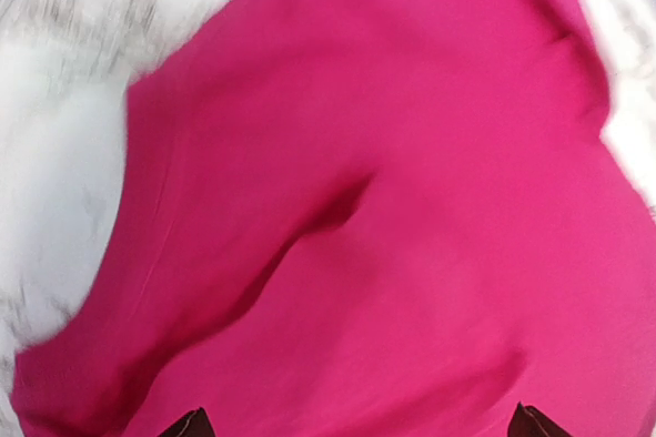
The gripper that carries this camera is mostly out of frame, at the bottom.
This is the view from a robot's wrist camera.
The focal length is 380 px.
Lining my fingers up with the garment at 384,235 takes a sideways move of 0.011 meters right.
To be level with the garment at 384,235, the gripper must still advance 0.099 meters.
